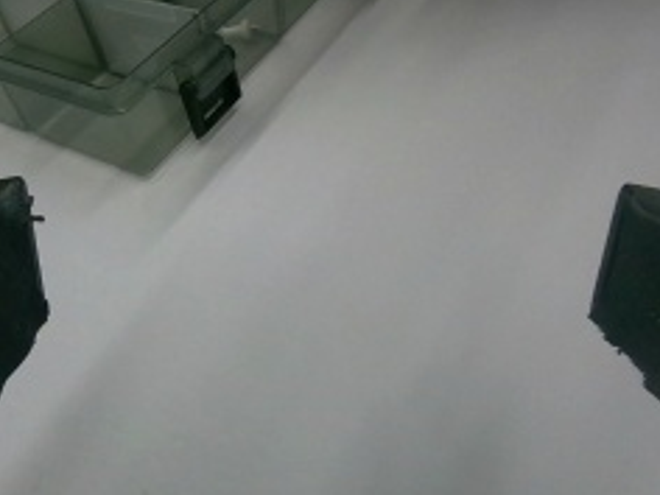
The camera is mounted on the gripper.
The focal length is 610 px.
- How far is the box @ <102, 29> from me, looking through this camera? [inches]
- 9.3 in.
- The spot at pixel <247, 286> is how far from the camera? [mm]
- 187 mm.
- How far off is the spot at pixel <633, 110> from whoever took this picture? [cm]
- 22.5 cm.
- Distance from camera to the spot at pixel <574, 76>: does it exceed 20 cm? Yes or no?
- Yes.
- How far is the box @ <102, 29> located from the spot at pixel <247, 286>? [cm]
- 13.0 cm.
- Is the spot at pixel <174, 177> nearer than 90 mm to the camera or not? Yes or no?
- No.
